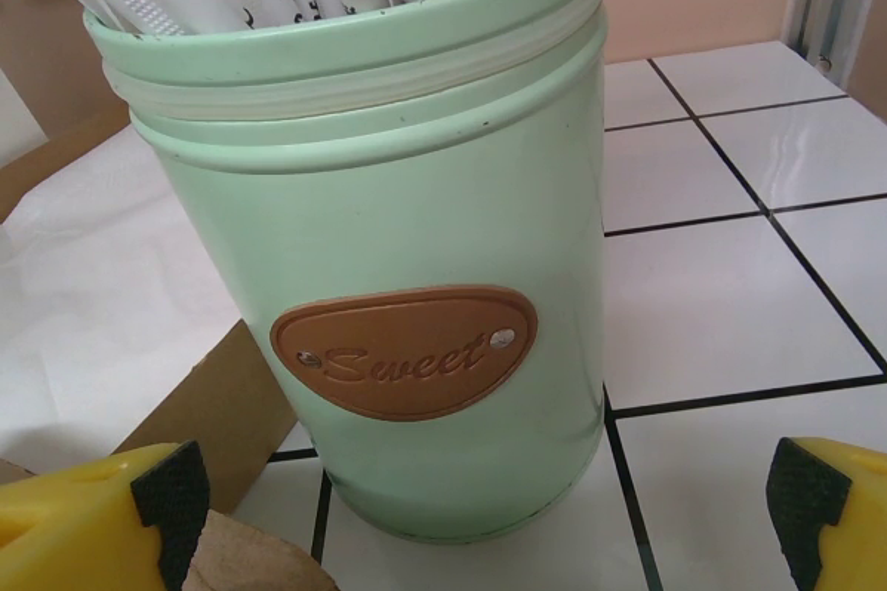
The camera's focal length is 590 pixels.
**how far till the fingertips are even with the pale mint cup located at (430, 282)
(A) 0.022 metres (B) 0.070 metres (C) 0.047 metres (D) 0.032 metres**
(D)

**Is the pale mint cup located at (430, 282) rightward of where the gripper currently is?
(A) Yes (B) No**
(B)

